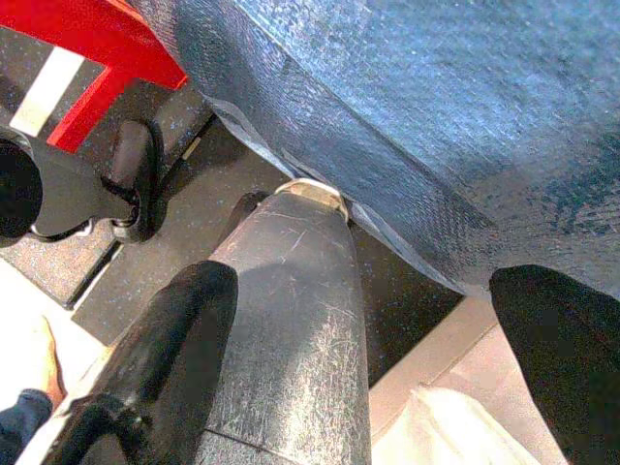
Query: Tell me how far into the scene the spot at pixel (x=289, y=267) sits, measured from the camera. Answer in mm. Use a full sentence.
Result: The spot at pixel (x=289, y=267) sits 148 mm from the camera.
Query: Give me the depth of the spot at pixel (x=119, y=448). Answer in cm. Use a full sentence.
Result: Measured from the camera, the spot at pixel (x=119, y=448) is 5.3 cm away.
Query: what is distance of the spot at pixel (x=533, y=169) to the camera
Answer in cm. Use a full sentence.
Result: In this image, the depth of the spot at pixel (x=533, y=169) is roughly 9.2 cm.
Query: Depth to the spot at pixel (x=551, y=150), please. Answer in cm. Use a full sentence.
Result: Relative to the camera, the spot at pixel (x=551, y=150) sits at a depth of 8.5 cm.
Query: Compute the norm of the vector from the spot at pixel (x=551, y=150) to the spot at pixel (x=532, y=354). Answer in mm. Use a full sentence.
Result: From the spot at pixel (x=551, y=150) to the spot at pixel (x=532, y=354) it is 45 mm.
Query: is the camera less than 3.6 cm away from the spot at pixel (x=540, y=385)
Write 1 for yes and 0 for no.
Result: 0
